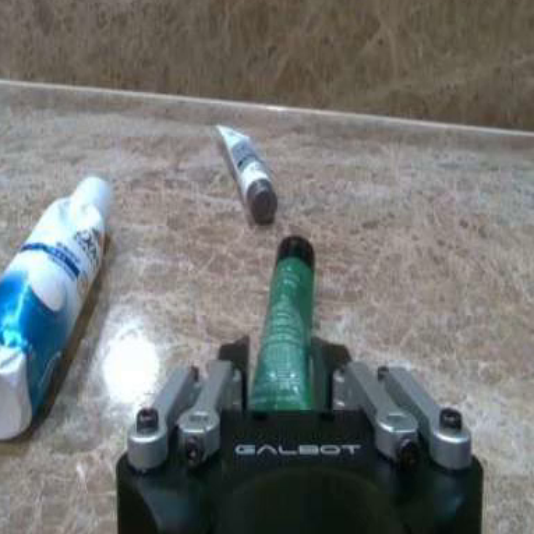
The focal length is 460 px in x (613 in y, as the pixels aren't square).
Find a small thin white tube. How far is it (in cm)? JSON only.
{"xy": [247, 170], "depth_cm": 34.5}
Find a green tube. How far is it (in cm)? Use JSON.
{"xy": [283, 324], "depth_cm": 22.3}
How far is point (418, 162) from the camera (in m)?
0.415
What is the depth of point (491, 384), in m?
0.245
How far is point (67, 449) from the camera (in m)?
0.201
